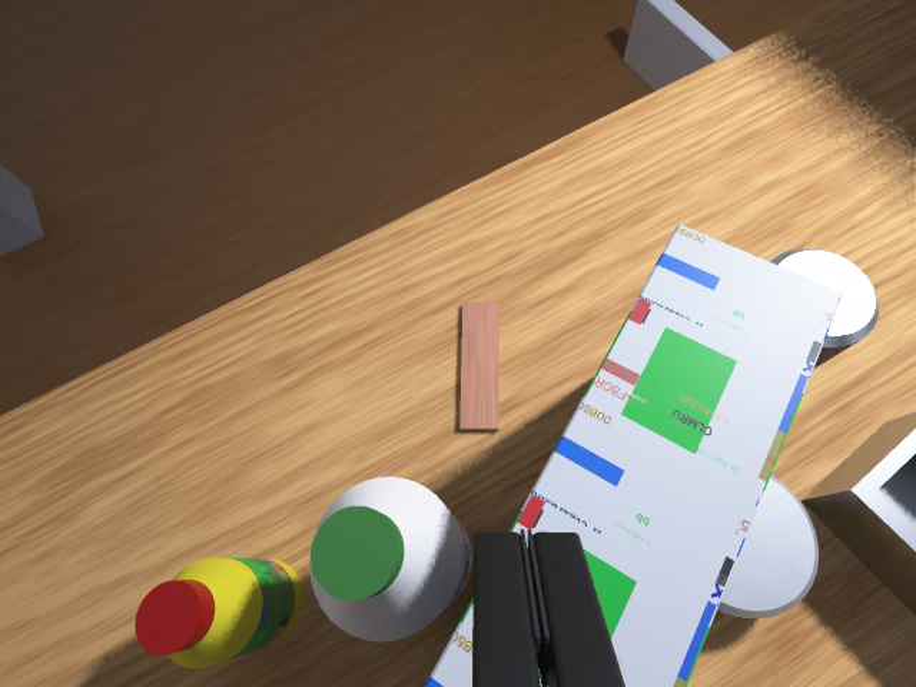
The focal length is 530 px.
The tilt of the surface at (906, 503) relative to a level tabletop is 0 degrees.
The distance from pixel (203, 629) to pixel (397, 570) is 123mm.
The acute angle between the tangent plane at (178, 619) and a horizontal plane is 0 degrees.
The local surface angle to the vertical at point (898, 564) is 0 degrees.
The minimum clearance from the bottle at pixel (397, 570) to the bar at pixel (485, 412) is 54mm.
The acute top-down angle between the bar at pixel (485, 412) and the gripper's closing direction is 89 degrees.
